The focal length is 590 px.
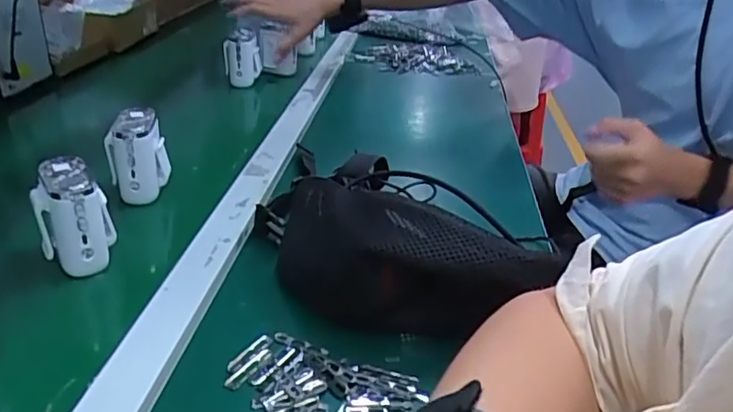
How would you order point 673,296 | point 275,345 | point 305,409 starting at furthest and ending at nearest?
point 275,345 > point 305,409 > point 673,296

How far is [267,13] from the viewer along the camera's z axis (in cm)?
103.1

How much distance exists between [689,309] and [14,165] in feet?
2.883

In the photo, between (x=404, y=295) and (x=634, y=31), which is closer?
(x=404, y=295)

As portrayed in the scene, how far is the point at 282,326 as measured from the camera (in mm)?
460

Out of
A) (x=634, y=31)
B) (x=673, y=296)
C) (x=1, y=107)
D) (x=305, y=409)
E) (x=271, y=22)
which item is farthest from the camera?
(x=271, y=22)

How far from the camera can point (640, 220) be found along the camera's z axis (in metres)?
0.845

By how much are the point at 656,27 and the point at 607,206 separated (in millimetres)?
275

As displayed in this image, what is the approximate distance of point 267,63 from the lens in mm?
1035

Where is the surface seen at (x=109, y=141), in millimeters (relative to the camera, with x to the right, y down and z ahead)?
(-257, -64, 586)

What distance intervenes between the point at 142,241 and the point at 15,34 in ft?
1.376

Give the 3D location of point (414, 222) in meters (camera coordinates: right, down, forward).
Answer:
(0.038, 0.013, 0.469)

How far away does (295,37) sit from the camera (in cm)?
104.2

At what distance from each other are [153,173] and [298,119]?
304mm

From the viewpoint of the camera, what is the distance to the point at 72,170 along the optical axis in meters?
0.496

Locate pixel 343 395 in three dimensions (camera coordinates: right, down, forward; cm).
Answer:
(-1.5, 12.8, 39.6)

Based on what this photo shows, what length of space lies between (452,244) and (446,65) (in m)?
0.762

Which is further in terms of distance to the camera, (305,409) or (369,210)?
(369,210)

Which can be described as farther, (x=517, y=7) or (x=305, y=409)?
(x=517, y=7)

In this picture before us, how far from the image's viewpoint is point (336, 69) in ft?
3.475

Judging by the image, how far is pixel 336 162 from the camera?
956 millimetres

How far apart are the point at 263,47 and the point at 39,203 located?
622 mm

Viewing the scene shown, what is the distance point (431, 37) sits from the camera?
3.975 ft
